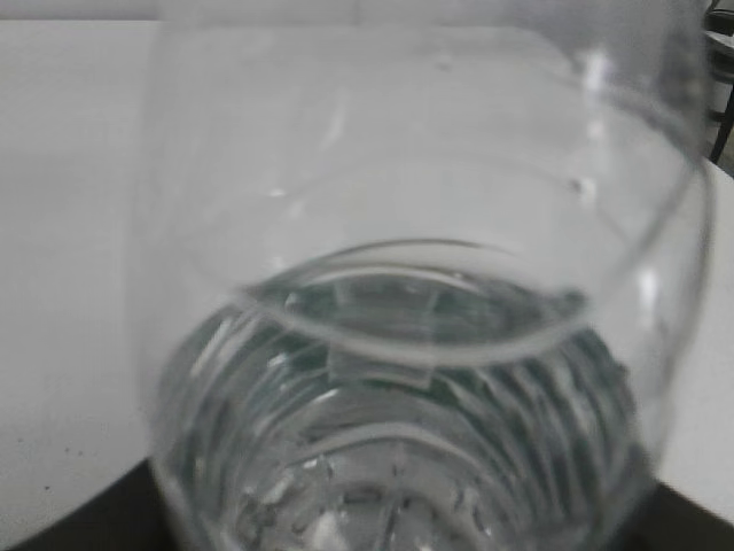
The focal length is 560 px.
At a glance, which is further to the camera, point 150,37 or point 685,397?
point 150,37

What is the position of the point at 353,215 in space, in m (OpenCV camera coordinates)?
(-0.007, -0.023, 0.316)

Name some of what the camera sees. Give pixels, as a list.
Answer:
- clear bottle wall (413,380)

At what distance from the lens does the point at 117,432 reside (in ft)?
0.579

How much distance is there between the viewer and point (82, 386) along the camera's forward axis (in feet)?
0.629

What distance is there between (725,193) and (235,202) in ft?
0.891

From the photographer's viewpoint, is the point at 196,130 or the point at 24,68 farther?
the point at 24,68

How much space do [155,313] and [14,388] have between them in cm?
5.4

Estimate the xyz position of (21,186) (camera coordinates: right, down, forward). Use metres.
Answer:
(-0.183, -0.037, 0.302)

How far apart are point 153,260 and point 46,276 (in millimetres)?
44

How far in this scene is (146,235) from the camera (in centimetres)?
28.3

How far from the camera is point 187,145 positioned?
14.33 inches

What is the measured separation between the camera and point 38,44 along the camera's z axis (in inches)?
20.25

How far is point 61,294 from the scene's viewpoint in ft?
0.757

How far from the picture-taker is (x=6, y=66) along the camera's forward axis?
1.516 feet

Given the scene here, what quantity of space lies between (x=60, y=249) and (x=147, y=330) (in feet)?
0.241

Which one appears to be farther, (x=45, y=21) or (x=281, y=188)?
(x=45, y=21)

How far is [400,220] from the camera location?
313 millimetres
